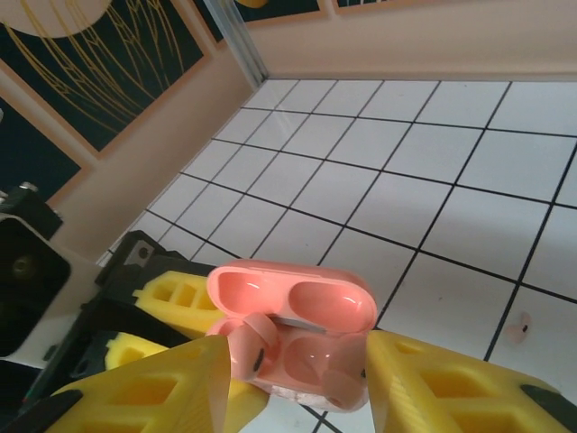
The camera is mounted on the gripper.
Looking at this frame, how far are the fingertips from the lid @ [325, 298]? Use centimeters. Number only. 2.7
